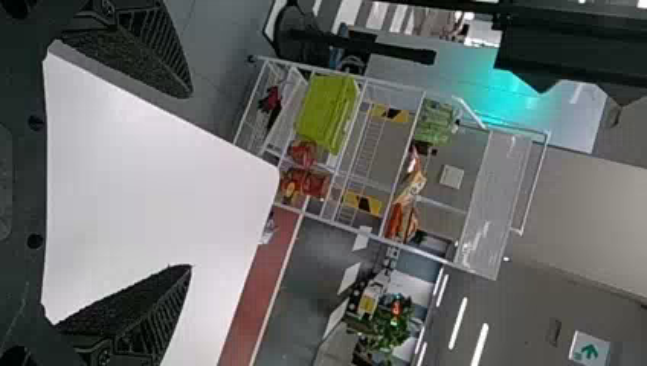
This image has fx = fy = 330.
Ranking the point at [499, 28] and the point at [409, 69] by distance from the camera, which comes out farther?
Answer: The point at [409, 69].
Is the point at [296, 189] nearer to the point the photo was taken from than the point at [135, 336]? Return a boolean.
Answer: False
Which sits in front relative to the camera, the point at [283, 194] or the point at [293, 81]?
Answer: The point at [283, 194].
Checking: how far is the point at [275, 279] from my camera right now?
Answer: 3.09 meters.
